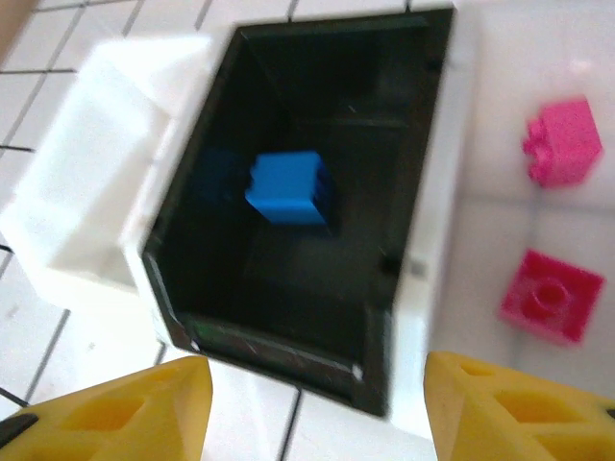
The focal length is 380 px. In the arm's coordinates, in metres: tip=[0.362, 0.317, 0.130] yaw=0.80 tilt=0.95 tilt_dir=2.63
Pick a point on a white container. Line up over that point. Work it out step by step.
White container: at (87, 192)
Spot straight below the gripper: (372, 388)
Error right in the image ≈ -0.193 m
Error up in the image ≈ 0.134 m
Image right, in the arm's axes = (cos(yaw), sin(yaw)) = (cos(0.80), sin(0.80)) = (0.697, 0.717)
Image up, in the arm's axes = (-sin(yaw), cos(yaw)) = (-0.717, 0.697)
Move = error right × image right + error up × image up = -0.193 × (0.697, 0.717) + 0.134 × (-0.717, 0.697) = (-0.231, -0.045) m
New position = tip + move = (0.362, 0.317) + (-0.231, -0.045) = (0.131, 0.272) m
Length of the move = √((-0.231)² + (-0.045)²) = 0.235 m
Lined up already (within 0.02 m)? 0.235 ≥ 0.02, so no
